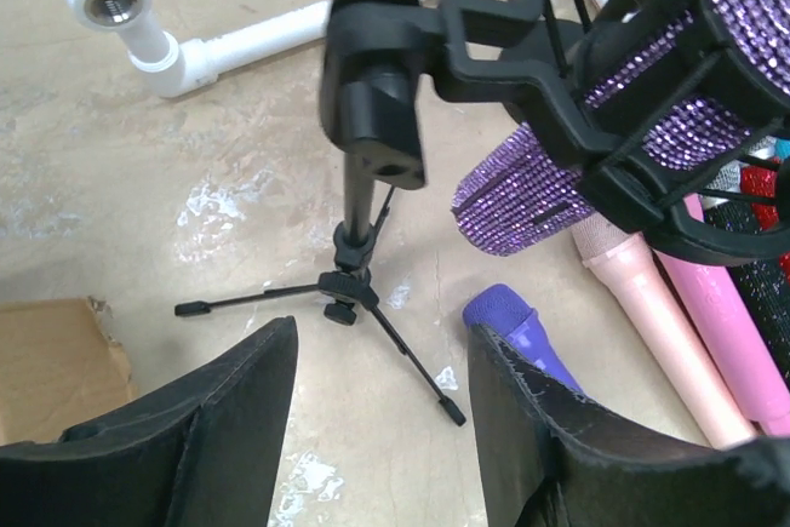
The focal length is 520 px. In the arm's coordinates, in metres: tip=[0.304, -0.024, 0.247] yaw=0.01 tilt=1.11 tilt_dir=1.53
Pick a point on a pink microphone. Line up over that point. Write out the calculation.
Pink microphone: pixel (702, 282)
Going straight down, the gripper lands at: (364, 365)
Gap right in the image ≈ 0.223 m
Gap up in the image ≈ 0.053 m
Image right, in the arm's axes = (cos(yaw), sin(yaw)) = (cos(0.01), sin(0.01)) = (1.000, 0.010)
Image up, in the arm's axes = (-sin(yaw), cos(yaw)) = (-0.010, 1.000)
Move = gap right * image right + gap up * image up = 0.223 * (1.000, 0.010) + 0.053 * (-0.010, 1.000) = (0.222, 0.055) m
New position = tip + move = (0.304, -0.024) + (0.222, 0.055) = (0.526, 0.031) m
Distance to move = sqrt(0.222^2 + 0.055^2) = 0.229 m
Lined up before the move (within 0.02 m)? 0.229 >= 0.02, so no
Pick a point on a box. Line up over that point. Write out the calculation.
Box: pixel (6, 371)
Going straight down, the gripper lands at: (364, 365)
Gap right in the image ≈ -0.163 m
Gap up in the image ≈ -0.009 m
Image right, in the arm's axes = (cos(yaw), sin(yaw)) = (cos(0.01), sin(0.01)) = (1.000, 0.010)
Image up, in the arm's axes = (-sin(yaw), cos(yaw)) = (-0.010, 1.000)
Move = gap right * image right + gap up * image up = -0.163 * (1.000, 0.010) + (-0.009) * (-0.010, 1.000) = (-0.163, -0.011) m
New position = tip + move = (0.304, -0.024) + (-0.163, -0.011) = (0.141, -0.035) m
Distance to move = sqrt((-0.163)^2 + (-0.011)^2) = 0.163 m
Lined up before the move (within 0.02 m)? 0.163 >= 0.02, so no
